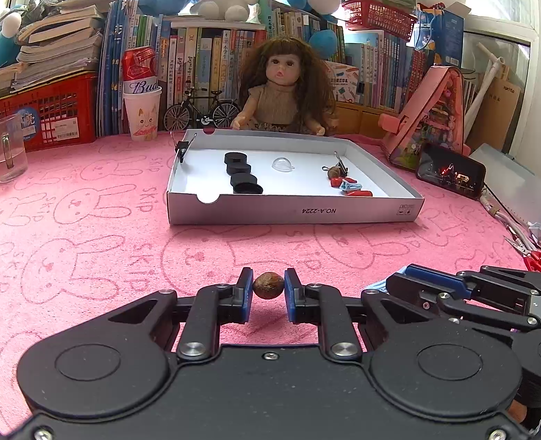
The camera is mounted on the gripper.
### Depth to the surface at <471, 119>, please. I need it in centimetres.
59.2 cm.

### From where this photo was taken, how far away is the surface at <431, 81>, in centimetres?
41.1 cm.

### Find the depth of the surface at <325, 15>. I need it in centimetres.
52.3 cm.

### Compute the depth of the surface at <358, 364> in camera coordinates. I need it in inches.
2.2 in.

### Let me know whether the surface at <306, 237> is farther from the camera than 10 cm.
Yes.

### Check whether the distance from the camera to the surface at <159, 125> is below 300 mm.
No.

